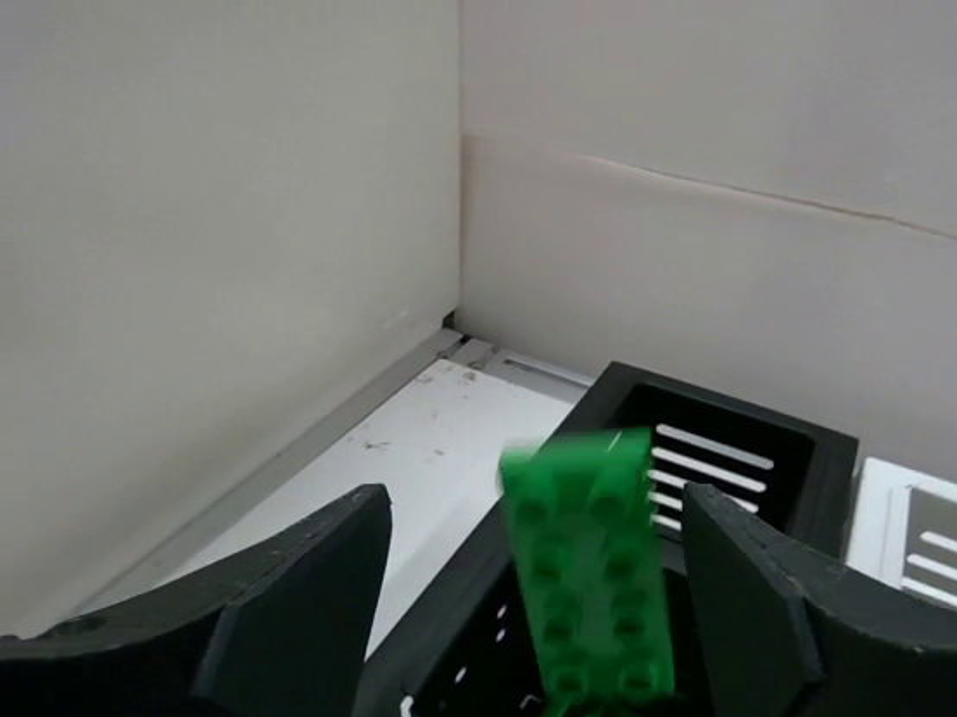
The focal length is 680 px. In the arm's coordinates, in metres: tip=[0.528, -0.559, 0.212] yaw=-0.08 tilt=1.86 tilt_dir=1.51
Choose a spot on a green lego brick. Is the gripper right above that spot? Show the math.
Green lego brick: at (588, 579)
Where the gripper would land: (531, 497)
Gap right in the picture ≈ 0.013 m
Gap up in the picture ≈ -0.016 m
Picture right, in the arm's axes = (cos(yaw), sin(yaw)) = (cos(-0.08), sin(-0.08)) = (0.997, -0.080)
Picture up, in the arm's axes = (-sin(yaw), cos(yaw)) = (0.080, 0.997)
Move = gap right * picture right + gap up * picture up = 0.013 * (0.997, -0.080) + (-0.016) * (0.080, 0.997) = (0.012, -0.017) m
New position = tip + move = (0.528, -0.559) + (0.012, -0.017) = (0.540, -0.576) m
Distance to move = sqrt(0.012^2 + (-0.017)^2) = 0.021 m
Lined up (within 0.02 m)? 0.021 >= 0.02, so no
